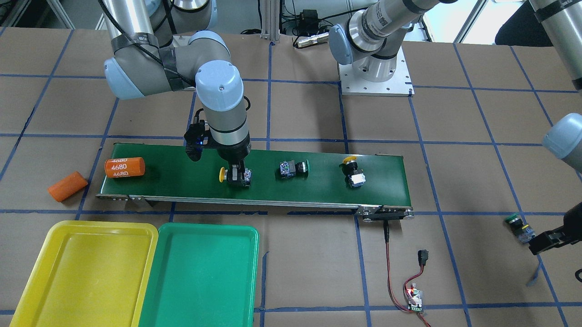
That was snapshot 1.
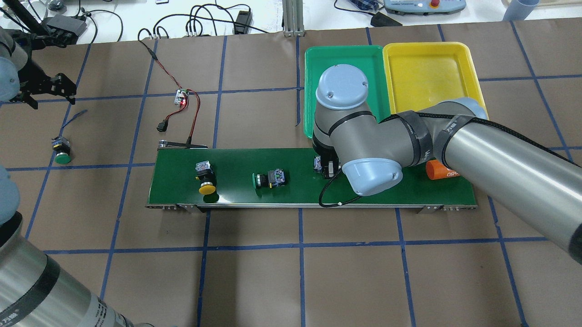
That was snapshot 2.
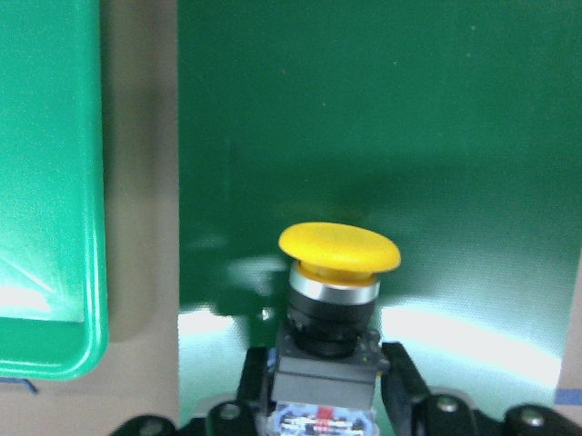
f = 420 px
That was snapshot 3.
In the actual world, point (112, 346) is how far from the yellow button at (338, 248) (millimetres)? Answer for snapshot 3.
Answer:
176
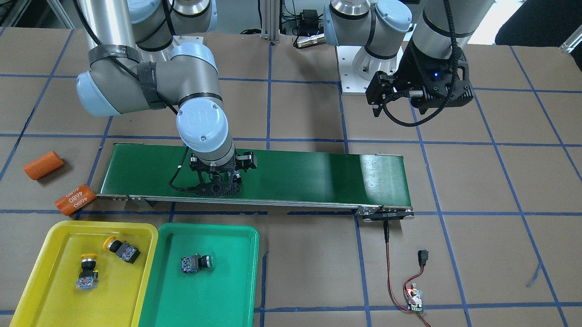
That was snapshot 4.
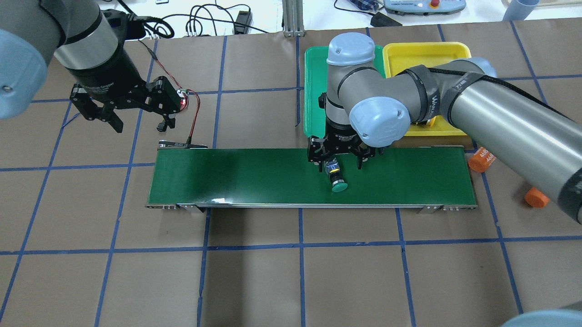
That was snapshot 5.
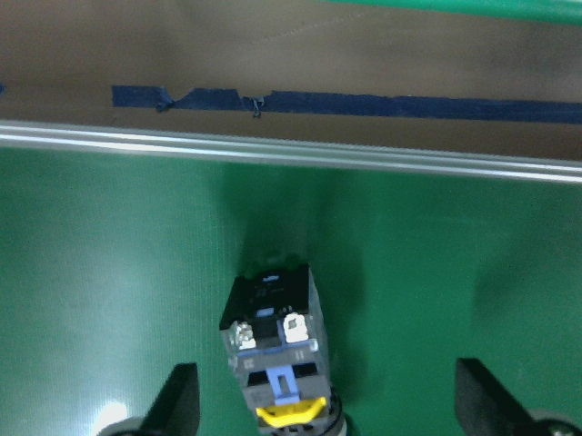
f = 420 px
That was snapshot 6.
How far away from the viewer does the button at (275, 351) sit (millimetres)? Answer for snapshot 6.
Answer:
140
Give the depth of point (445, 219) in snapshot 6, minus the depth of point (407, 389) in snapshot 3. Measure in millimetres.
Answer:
28
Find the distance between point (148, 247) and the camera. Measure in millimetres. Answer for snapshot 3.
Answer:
233
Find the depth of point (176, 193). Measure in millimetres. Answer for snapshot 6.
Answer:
146
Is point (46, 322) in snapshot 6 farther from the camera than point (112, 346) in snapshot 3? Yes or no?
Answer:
no
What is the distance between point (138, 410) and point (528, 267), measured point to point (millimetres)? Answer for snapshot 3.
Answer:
227
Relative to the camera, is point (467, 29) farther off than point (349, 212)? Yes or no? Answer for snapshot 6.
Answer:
yes
